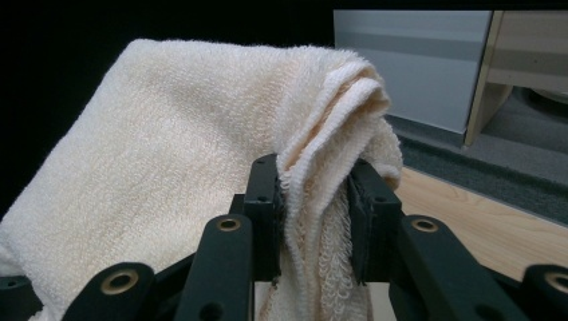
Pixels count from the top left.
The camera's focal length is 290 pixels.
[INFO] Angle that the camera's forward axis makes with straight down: 54 deg
